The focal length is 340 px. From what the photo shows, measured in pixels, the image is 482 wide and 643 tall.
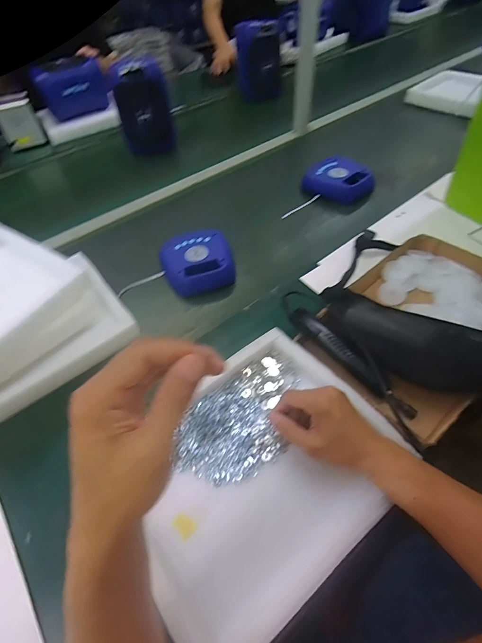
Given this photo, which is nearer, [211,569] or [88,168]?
[211,569]

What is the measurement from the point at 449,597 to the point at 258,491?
299 mm

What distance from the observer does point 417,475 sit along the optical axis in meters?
0.396

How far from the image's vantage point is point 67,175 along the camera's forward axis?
1247 mm

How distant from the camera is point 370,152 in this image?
1264 millimetres

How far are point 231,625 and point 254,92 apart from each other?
1.660 m

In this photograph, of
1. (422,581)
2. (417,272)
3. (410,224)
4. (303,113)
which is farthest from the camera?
(303,113)

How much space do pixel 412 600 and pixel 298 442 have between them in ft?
0.971

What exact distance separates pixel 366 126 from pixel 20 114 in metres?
1.248

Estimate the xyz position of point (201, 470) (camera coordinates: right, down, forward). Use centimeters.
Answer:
(-5.5, 20.8, 46.9)

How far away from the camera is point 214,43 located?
1.572 metres

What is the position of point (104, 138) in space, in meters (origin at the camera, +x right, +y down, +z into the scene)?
(-0.476, -0.642, 1.174)

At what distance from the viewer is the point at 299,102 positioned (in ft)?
3.571

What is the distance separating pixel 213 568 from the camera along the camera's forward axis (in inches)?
15.76

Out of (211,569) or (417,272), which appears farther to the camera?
(417,272)

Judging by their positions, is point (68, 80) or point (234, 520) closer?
point (234, 520)

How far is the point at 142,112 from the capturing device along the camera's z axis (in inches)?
42.04

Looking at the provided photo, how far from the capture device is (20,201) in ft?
4.102

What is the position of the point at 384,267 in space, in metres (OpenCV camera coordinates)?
(0.297, -0.111, 0.692)

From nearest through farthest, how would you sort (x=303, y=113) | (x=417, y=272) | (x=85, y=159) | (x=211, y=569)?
1. (x=211, y=569)
2. (x=417, y=272)
3. (x=303, y=113)
4. (x=85, y=159)

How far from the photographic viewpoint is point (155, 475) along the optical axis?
221 millimetres

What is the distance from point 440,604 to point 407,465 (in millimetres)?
235

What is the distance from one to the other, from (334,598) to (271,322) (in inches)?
17.34
